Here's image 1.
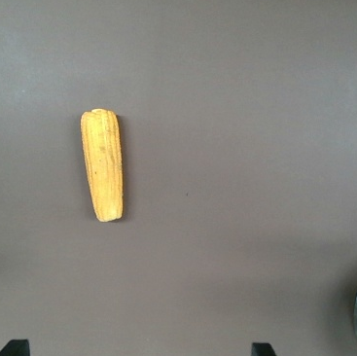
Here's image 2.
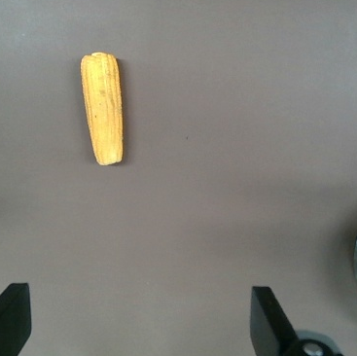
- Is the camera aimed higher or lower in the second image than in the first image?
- Lower.
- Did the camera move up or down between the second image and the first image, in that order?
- Up.
